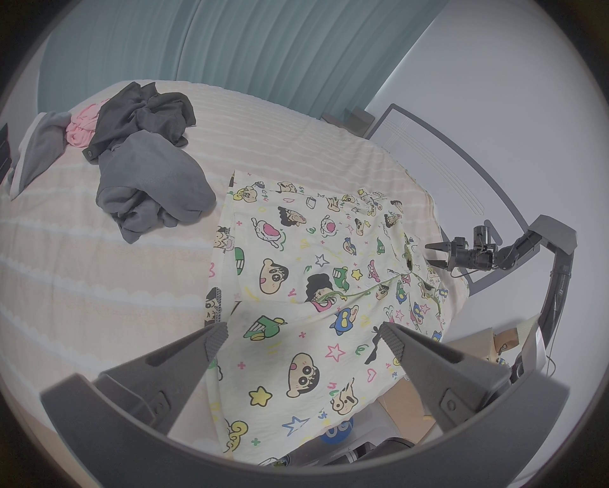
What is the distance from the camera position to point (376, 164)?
74.4cm

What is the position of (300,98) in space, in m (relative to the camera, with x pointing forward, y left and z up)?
(1.154, 0.029, 1.295)

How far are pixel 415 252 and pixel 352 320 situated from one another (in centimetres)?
35.1

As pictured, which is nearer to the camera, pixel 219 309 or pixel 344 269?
pixel 219 309

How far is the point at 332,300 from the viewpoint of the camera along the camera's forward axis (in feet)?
0.75

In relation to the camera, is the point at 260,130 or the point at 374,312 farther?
the point at 260,130

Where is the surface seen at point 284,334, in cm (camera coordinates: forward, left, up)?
(17.4, 2.2, -10.3)

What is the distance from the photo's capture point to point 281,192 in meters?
0.32

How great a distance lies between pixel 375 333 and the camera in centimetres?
23.0

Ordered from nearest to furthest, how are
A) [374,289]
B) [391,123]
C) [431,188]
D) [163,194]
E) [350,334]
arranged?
1. [163,194]
2. [350,334]
3. [374,289]
4. [431,188]
5. [391,123]

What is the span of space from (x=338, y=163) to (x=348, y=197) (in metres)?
0.28

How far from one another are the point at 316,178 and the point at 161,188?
1.238 ft

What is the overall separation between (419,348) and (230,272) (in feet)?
0.65

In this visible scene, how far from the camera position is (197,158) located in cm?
28.3

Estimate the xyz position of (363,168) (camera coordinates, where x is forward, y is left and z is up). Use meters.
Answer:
(0.689, -0.278, 0.349)

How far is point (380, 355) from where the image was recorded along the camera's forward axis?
214mm

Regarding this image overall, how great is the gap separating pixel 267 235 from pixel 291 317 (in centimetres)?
12.1

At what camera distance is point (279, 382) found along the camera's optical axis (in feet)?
0.47

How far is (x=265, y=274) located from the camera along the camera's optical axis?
20.6 centimetres

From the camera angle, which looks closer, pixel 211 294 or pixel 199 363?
pixel 199 363

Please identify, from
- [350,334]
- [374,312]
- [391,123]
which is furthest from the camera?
[391,123]

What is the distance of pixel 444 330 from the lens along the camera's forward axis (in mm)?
328

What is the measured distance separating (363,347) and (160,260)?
291 mm
